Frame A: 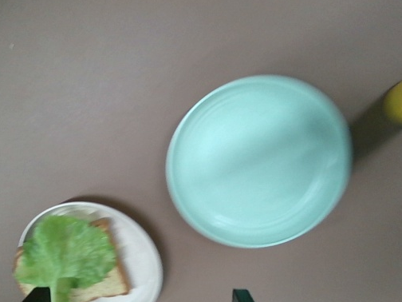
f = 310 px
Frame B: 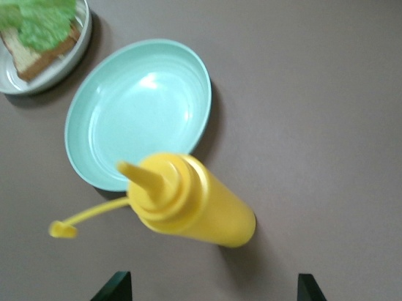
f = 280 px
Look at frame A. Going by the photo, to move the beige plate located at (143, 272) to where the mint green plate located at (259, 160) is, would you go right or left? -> right
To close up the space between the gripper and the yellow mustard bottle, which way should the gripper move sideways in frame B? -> left
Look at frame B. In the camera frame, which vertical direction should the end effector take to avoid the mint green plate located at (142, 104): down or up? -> down
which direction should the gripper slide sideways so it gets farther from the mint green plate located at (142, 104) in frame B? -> right
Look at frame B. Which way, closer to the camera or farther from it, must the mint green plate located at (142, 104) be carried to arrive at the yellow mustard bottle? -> closer
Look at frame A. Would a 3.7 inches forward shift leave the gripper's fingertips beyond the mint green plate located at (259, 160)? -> No
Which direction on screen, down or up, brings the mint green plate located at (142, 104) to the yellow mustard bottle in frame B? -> down
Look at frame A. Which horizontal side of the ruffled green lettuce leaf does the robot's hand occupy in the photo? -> right
